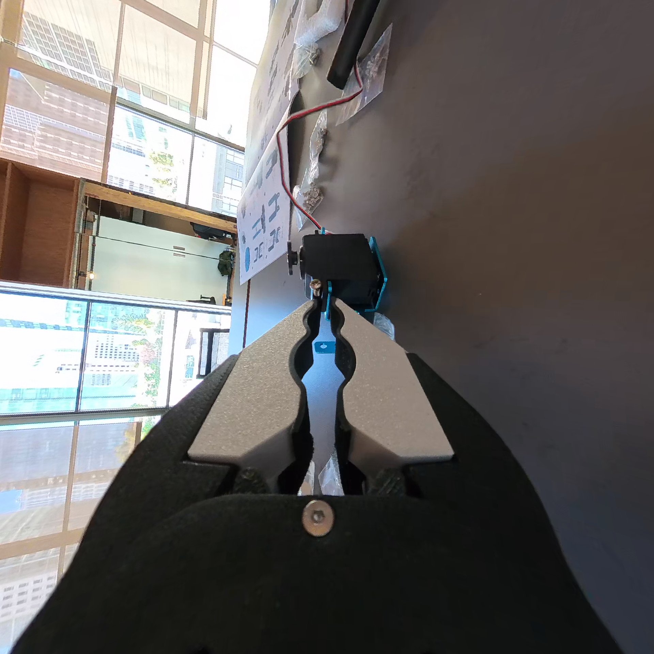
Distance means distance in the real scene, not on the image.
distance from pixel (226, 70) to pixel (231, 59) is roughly 0.182 m
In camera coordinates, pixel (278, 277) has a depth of 0.361 m.
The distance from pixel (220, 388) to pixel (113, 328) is 3.619 m.
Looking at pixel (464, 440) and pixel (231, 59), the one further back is pixel (231, 59).
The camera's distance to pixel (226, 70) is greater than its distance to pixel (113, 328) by 0.572 m.
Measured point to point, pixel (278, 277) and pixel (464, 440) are 0.323 m apart.
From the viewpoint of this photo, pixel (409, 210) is 0.158 m away.
